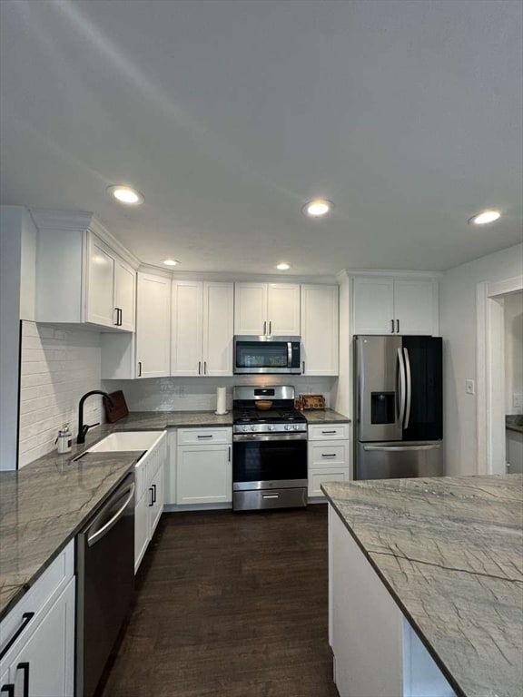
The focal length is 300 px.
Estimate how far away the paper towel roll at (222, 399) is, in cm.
335.5
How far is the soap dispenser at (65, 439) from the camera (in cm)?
202.9
